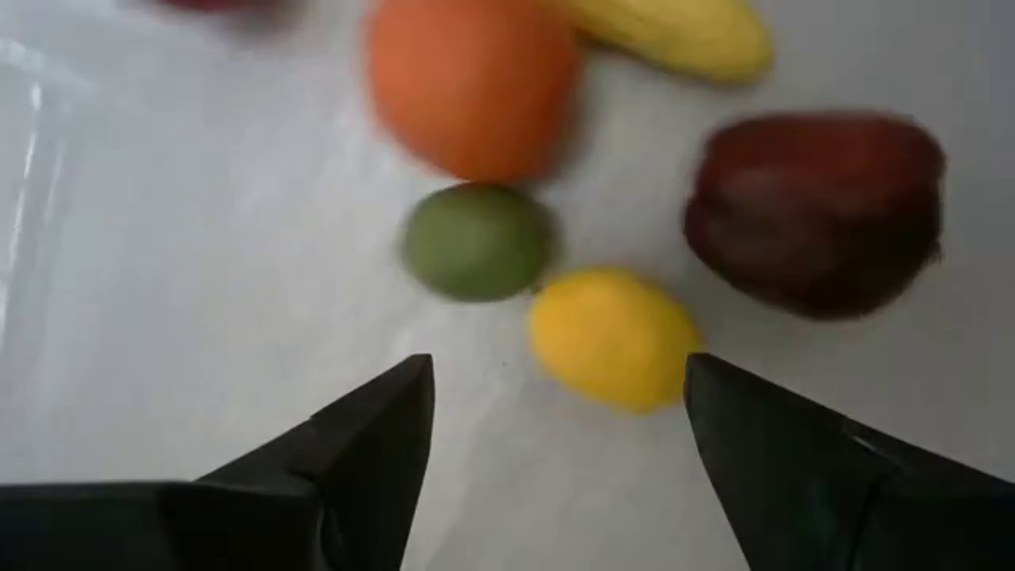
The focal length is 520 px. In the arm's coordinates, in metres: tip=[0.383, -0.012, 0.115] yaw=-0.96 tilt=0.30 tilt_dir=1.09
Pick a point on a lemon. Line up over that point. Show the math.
Lemon: pixel (614, 341)
Going straight down, the gripper lands at: (570, 331)
Offset right in the picture ≈ 0.015 m
Offset up in the picture ≈ -0.003 m
Picture right, in the arm's axes = (cos(yaw), sin(yaw)) = (cos(-0.96), sin(-0.96)) = (0.574, -0.819)
Picture up, in the arm's axes = (-sin(yaw), cos(yaw)) = (0.819, 0.574)
Move = offset right × picture right + offset up × picture up = 0.015 × (0.574, -0.819) + (-0.003) × (0.819, 0.574) = (0.006, -0.014) m
Goal = tip + move = (0.383, -0.012) + (0.006, -0.014) = (0.389, -0.026) m
Length of the move = √(0.006² + (-0.014)²) = 0.015 m
Lined up before the move (within 0.02 m)? 0.015 < 0.02, so yes
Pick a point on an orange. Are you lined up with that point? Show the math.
Orange: pixel (473, 61)
Going straight down, the gripper lands at: (570, 331)
Offset right in the picture ≈ -0.027 m
Offset up in the picture ≈ 0.081 m
Picture right, in the arm's axes = (cos(yaw), sin(yaw)) = (cos(-0.96), sin(-0.96)) = (0.574, -0.819)
Picture up, in the arm's axes = (-sin(yaw), cos(yaw)) = (0.819, 0.574)
Move = offset right × picture right + offset up × picture up = -0.027 × (0.574, -0.819) + 0.081 × (0.819, 0.574) = (0.051, 0.069) m
Goal = tip + move = (0.383, -0.012) + (0.051, 0.069) = (0.434, 0.057) m
Length of the move = √(0.051² + 0.069²) = 0.086 m
Lined up (within 0.02 m)? 0.086 ≥ 0.02, so no
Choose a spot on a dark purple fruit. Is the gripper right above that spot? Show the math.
Dark purple fruit: pixel (812, 214)
Going straight down, the gripper lands at: (570, 331)
Offset right in the picture ≈ 0.067 m
Offset up in the picture ≈ 0.037 m
Picture right, in the arm's axes = (cos(yaw), sin(yaw)) = (cos(-0.96), sin(-0.96)) = (0.574, -0.819)
Picture up, in the arm's axes = (-sin(yaw), cos(yaw)) = (0.819, 0.574)
Move = offset right × picture right + offset up × picture up = 0.067 × (0.574, -0.819) + 0.037 × (0.819, 0.574) = (0.069, -0.034) m
Goal = tip + move = (0.383, -0.012) + (0.069, -0.034) = (0.452, -0.046) m
Length of the move = √(0.069² + (-0.034)²) = 0.077 m
Lined up (within 0.02 m)? 0.077 ≥ 0.02, so no
